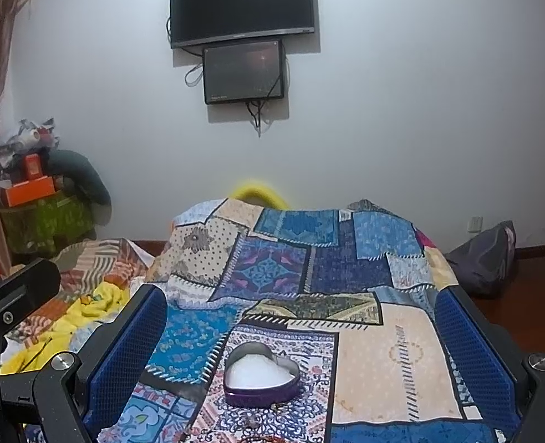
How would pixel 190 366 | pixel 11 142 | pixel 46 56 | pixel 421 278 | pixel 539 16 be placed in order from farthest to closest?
pixel 46 56, pixel 11 142, pixel 539 16, pixel 421 278, pixel 190 366

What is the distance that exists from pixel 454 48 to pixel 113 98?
1.87m

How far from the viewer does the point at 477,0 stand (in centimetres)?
126.9

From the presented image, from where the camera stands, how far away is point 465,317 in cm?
10.0

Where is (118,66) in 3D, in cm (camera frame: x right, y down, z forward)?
(-88.7, -84.9, 165.5)

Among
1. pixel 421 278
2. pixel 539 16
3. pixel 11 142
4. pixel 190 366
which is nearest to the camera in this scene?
pixel 190 366

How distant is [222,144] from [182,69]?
0.46 metres

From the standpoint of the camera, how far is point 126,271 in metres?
1.20

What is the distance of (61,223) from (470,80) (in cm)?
228.3

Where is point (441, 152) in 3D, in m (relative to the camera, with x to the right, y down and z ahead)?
(0.860, -0.347, 1.578)

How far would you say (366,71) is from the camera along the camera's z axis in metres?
1.50

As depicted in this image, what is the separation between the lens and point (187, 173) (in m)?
1.80

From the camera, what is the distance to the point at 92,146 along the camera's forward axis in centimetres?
182.6

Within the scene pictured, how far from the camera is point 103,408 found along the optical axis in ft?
0.26

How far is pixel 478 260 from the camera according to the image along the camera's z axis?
1.42m

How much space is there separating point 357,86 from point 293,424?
152.9 cm

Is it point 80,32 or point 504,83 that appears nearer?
point 504,83

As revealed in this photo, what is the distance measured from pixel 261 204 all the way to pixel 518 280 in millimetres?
1488

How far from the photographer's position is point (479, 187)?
160.9cm

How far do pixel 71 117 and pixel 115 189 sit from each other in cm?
54.5

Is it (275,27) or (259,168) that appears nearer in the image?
(275,27)

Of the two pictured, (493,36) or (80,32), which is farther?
(80,32)

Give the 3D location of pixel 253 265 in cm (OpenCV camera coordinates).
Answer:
(-4.9, 11.2, 87.4)
